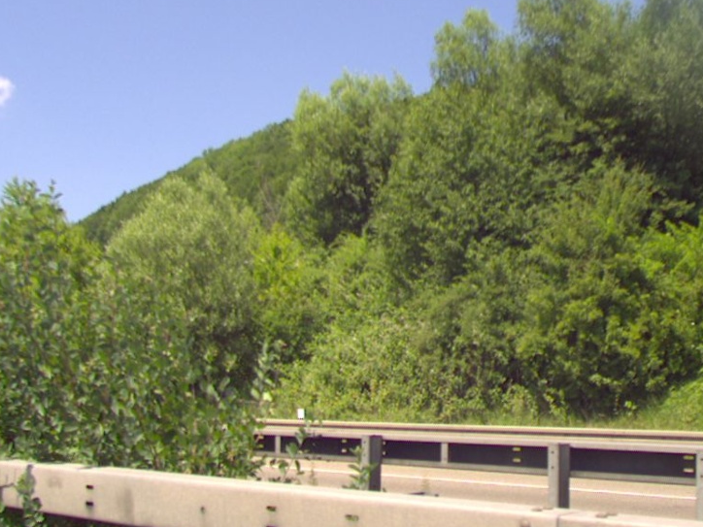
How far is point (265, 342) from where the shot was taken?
4.72 m

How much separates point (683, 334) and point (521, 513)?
15508 mm

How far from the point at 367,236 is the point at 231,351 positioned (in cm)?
3895

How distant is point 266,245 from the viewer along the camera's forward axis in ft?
128

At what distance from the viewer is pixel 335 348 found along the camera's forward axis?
3630 centimetres

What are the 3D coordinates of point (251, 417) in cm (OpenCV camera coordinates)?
(-47, 71, 456)

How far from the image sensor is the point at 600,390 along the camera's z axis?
85.5 feet

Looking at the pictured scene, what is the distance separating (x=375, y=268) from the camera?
35621mm

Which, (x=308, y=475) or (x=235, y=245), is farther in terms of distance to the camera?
(x=235, y=245)

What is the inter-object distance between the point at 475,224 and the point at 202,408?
28.5m

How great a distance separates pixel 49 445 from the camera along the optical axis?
4.06 m

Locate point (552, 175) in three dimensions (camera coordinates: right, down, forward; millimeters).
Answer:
(6728, -2832, 32493)

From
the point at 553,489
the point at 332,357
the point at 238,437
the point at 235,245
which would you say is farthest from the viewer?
the point at 235,245

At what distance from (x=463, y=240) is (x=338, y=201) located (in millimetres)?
12686

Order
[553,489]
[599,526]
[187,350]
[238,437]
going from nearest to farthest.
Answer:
[187,350]
[238,437]
[553,489]
[599,526]

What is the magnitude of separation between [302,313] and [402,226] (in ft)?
21.5

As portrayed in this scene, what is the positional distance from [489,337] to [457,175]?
6984 millimetres

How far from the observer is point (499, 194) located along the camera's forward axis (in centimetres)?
3225

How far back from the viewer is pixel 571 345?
2721cm

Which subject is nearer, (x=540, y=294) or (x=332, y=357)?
(x=540, y=294)

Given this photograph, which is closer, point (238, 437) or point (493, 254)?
point (238, 437)

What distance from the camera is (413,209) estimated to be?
111 feet

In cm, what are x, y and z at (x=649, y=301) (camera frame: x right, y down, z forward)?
(799, 98, 2578)
